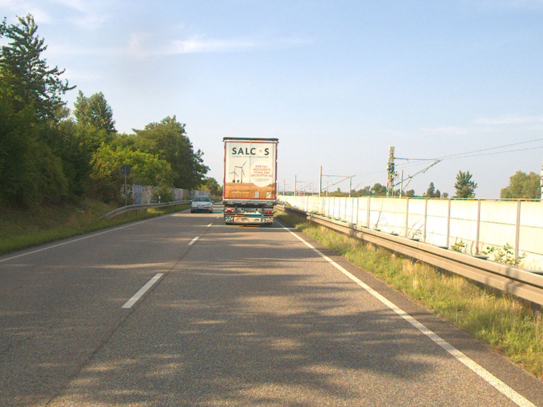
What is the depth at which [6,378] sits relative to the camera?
5.79m

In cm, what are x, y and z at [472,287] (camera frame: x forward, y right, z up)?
(1054, 300, -119)

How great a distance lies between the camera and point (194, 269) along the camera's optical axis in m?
14.4

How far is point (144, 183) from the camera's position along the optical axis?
61.7m

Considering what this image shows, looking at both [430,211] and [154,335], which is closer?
[154,335]

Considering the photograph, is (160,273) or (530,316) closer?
(530,316)

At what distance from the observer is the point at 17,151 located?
93.9 ft

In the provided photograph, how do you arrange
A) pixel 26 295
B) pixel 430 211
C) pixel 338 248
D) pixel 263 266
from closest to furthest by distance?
1. pixel 26 295
2. pixel 263 266
3. pixel 338 248
4. pixel 430 211

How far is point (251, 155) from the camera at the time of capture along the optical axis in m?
32.4

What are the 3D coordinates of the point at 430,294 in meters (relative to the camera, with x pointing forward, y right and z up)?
(10.43, 2.35, -1.28)

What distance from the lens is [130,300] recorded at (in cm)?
994

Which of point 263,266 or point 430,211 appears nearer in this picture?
point 263,266

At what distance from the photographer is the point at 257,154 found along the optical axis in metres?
32.4

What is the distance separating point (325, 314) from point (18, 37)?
3486cm

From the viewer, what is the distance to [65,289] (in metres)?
11.0

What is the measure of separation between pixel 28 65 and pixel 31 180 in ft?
39.8

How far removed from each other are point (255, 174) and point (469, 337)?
24.8 m

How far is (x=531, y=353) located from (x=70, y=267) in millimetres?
10291

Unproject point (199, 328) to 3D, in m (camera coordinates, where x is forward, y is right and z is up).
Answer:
(8.15, -0.84, -1.39)

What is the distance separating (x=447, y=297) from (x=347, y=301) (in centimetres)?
146

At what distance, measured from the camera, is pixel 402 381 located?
5.99m

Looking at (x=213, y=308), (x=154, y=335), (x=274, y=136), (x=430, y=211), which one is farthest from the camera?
(x=430, y=211)

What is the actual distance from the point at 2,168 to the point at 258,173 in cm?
1105
